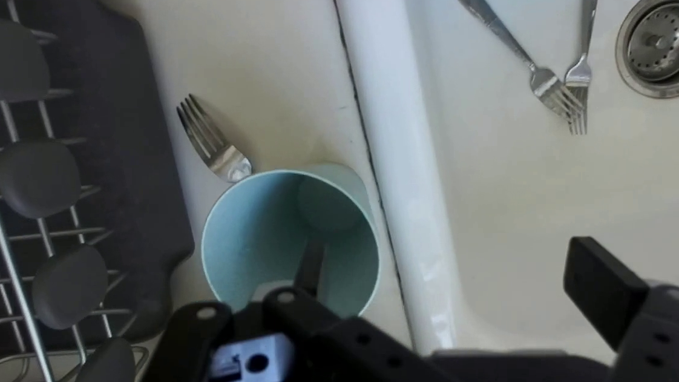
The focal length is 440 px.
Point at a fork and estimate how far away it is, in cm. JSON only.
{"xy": [229, 163], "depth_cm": 32.1}
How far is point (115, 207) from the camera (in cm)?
29.5
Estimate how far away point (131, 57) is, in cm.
30.2
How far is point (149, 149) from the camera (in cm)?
31.3
